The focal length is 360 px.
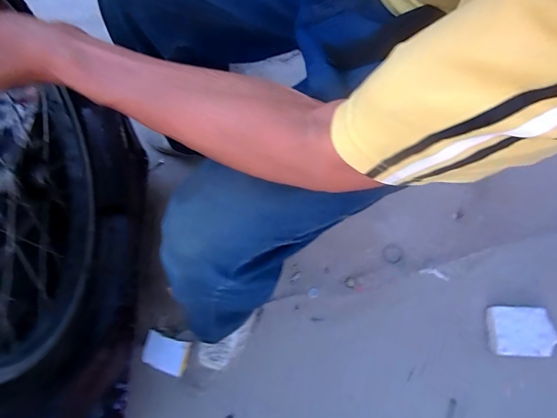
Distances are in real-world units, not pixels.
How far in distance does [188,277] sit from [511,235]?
32.88 inches

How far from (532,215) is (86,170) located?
0.98 m

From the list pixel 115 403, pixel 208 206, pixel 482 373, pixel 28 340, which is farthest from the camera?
pixel 482 373

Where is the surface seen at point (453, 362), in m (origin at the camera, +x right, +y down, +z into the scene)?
(0.384, 0.336, 0.818)

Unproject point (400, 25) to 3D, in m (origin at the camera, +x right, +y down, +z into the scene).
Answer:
(0.120, -0.181, 0.364)

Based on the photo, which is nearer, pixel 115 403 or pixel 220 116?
pixel 220 116

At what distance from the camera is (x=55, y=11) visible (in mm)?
993

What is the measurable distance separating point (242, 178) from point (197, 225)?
0.209 ft

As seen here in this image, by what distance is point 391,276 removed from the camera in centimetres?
87.1

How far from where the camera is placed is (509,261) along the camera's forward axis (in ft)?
2.89

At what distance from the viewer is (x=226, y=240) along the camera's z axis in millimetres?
357

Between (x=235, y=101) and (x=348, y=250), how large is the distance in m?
0.64

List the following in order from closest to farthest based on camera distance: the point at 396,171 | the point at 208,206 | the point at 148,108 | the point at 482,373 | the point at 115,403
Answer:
the point at 396,171 → the point at 148,108 → the point at 208,206 → the point at 115,403 → the point at 482,373

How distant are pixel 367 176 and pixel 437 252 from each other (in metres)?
0.69

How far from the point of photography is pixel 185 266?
366 millimetres

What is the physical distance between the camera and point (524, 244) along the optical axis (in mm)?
895

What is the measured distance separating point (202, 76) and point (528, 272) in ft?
2.95

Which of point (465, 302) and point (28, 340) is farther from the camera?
point (465, 302)

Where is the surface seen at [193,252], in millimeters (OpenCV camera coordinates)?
(-84, 43, 357)

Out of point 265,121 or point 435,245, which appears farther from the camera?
point 435,245

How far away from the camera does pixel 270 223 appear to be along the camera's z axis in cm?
35.9

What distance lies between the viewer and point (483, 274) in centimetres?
86.7

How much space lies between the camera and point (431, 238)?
896 mm
